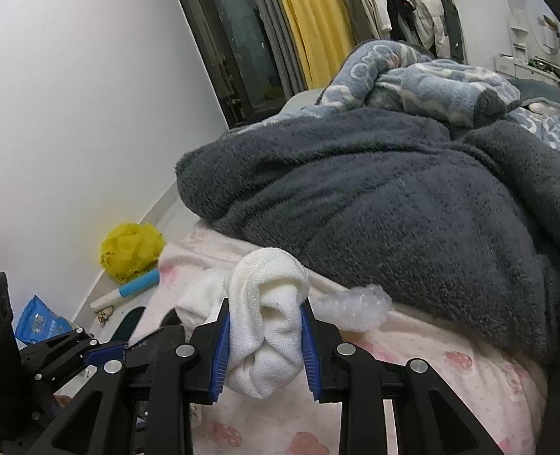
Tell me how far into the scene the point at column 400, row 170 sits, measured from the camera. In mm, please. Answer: 226 millimetres.
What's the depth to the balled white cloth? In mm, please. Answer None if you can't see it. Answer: 98 millimetres.
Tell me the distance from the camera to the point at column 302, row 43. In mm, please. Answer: 1440 millimetres.
